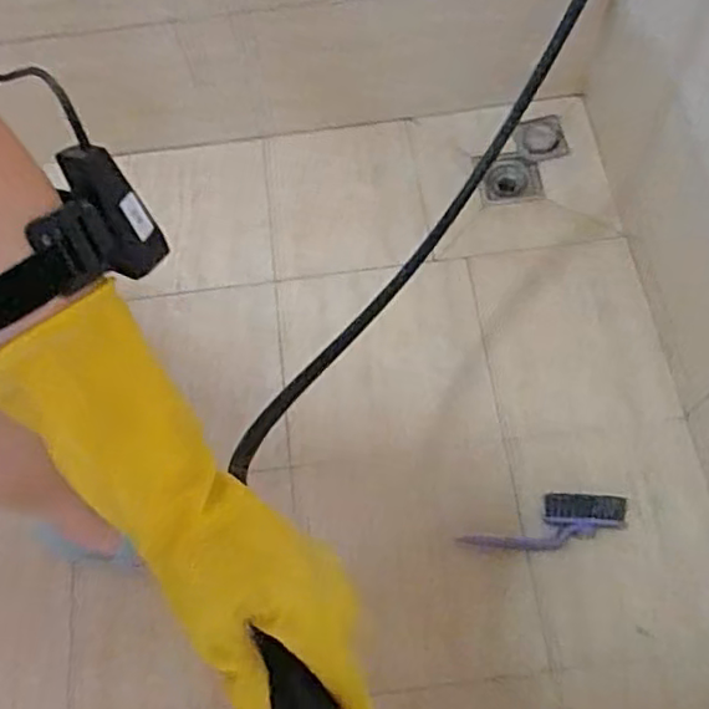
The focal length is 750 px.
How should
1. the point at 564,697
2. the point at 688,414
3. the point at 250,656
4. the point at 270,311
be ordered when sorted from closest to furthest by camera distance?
the point at 250,656 → the point at 564,697 → the point at 688,414 → the point at 270,311

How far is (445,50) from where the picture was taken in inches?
47.43

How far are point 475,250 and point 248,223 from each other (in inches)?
14.57

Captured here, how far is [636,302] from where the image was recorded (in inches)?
42.50

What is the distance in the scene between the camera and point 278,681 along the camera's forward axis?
0.392 m

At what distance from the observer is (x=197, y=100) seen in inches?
47.41

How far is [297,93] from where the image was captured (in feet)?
4.052

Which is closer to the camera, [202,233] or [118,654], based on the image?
[118,654]

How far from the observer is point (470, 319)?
113.6 centimetres

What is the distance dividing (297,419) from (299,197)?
0.375 metres

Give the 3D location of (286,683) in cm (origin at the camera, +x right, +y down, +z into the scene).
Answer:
(-3.5, 17.0, 39.0)

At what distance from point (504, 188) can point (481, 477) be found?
1.629 feet

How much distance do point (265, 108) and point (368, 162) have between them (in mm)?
190

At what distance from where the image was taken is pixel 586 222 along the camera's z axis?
1.192 metres

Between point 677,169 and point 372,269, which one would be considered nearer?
point 677,169

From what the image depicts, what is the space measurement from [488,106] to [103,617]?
0.980 m

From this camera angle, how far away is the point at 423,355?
1121 millimetres

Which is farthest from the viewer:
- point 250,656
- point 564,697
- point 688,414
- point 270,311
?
point 270,311

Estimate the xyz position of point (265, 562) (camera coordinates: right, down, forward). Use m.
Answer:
(-0.045, 0.106, 0.384)

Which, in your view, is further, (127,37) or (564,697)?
(127,37)

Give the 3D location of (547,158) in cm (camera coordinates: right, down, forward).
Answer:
(32.3, -32.7, 125.7)

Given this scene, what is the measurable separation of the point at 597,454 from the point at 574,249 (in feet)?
1.070

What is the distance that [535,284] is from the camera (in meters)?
1.142
